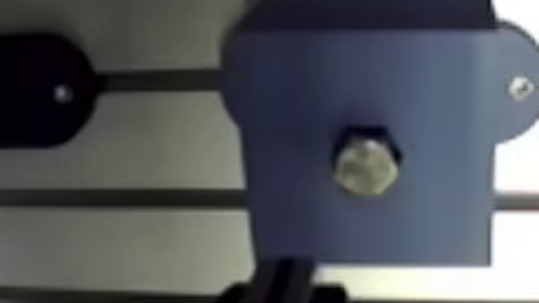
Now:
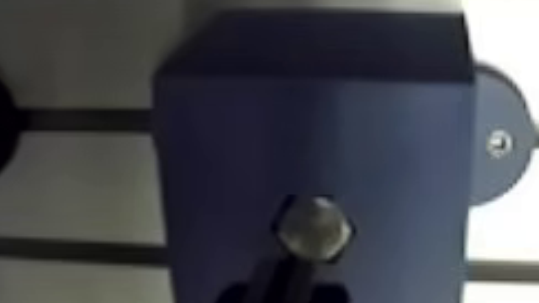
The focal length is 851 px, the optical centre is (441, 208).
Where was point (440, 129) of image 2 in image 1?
[469, 78]
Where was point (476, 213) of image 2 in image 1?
[501, 149]
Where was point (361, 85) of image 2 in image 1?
[403, 33]
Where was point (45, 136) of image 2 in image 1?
[120, 96]
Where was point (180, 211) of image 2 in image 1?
[254, 143]
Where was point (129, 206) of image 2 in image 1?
[197, 156]
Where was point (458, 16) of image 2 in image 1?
out of view
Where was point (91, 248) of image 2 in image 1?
[162, 196]
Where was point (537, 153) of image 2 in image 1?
out of view
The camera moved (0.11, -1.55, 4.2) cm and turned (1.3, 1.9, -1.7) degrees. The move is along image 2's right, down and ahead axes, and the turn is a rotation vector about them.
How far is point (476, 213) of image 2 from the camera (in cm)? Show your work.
Match in image 1: (501, 149)
Lens distortion: small
With the camera's turn undone = (501, 149) rotated by (-1.3, -1.9, 1.7) degrees = (474, 170)
Parallax in y = 170 - 213 = -43 px
Pixels from centre = 170 - 208 = -38 px
Depth = (focal length · move down - pixels from centre · move ahead) / parallax = (851 · (-1.55) - (-38) · 4.2) / (-43) = (-1319.05 - (-159.6)) / (-43) = -1159.45 / (-43) = 27.0 cm
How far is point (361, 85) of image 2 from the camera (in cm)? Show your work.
Match in image 1: (403, 33)
Lens distortion: small
With the camera's turn undone = (403, 33) rotated by (-1.3, -1.9, 1.7) degrees = (380, 51)
Parallax in y = 51 - 85 = -34 px
Pixels from centre = 51 - 208 = -157 px
Depth = (focal length · move down - pixels from centre · move ahead) / parallax = (851 · (-1.55) - (-157) · 4.2) / (-34) = (-1319.05 - (-659.4)) / (-34) = -659.65 / (-34) = 19.4 cm
